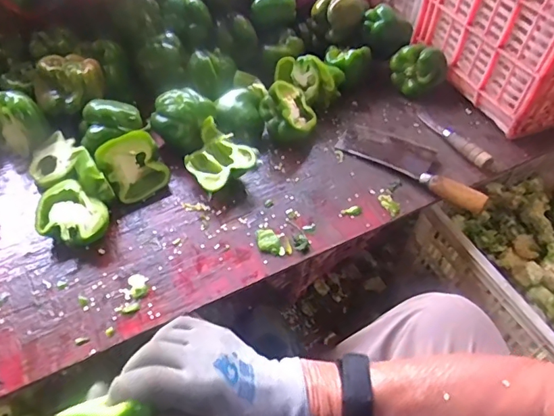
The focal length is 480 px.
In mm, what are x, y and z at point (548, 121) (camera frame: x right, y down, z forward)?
(477, -153, 839)

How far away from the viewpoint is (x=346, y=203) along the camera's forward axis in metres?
0.721

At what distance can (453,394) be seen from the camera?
0.364 metres

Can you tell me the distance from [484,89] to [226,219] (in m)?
0.517

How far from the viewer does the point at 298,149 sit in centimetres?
79.5

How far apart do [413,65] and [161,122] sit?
458 millimetres

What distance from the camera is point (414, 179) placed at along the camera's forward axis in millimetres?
754

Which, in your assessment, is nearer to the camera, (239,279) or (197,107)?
(239,279)

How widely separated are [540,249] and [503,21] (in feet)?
1.268

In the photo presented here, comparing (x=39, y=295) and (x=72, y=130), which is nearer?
(x=39, y=295)

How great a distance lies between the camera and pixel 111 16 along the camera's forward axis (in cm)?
81.7

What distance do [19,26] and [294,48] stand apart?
466mm

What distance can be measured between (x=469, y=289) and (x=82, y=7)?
2.645 feet

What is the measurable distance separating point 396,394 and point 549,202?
70.4 cm

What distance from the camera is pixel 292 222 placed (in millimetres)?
689

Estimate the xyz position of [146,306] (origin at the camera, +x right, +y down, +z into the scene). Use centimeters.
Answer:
(-15.9, 12.0, 57.9)

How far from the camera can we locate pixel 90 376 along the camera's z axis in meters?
0.708

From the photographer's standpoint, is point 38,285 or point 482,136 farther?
point 482,136

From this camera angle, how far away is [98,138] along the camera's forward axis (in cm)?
68.9

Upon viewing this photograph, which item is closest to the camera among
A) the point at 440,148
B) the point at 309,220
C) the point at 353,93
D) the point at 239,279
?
the point at 239,279

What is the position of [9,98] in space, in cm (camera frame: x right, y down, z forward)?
(-39.5, -16.2, 70.3)

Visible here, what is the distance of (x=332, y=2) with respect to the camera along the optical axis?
0.873 metres

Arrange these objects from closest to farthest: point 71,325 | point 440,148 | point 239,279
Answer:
1. point 71,325
2. point 239,279
3. point 440,148
